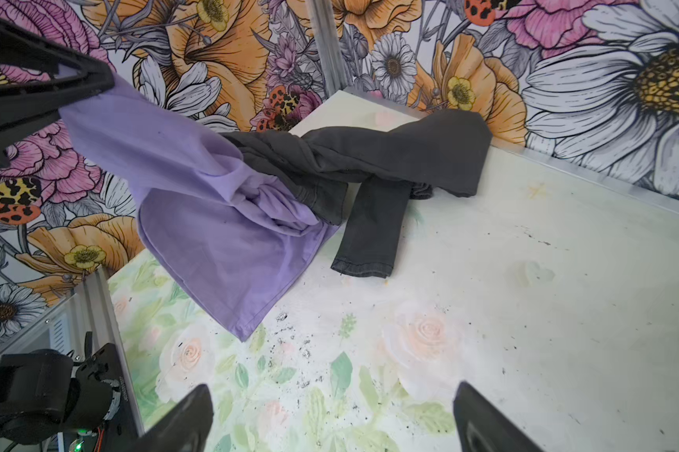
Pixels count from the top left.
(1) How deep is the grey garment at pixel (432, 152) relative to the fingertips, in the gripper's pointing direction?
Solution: Along the gripper's pointing direction, the grey garment at pixel (432, 152) lies ahead of the fingertips by 359 millimeters.
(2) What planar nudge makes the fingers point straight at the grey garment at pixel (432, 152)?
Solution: Pointing the fingers straight at the grey garment at pixel (432, 152) calls for a shift of 159 millimeters to the right and 29 millimeters up.
